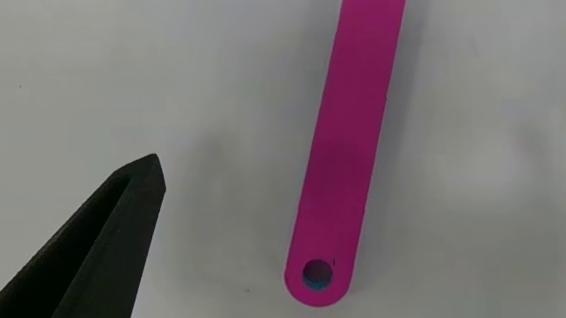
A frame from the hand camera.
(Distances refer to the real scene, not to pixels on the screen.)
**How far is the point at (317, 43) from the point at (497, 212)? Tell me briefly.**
Roughly 83 mm in a straight line.

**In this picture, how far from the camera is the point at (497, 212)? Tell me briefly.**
182 mm or so.

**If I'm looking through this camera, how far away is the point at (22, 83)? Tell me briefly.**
Roughly 199 mm from the viewpoint.

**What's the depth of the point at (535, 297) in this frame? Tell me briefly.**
Approximately 175 mm.

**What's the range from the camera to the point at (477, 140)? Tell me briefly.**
187 mm or so.

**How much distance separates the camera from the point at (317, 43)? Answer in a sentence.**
I'd estimate 197 mm.

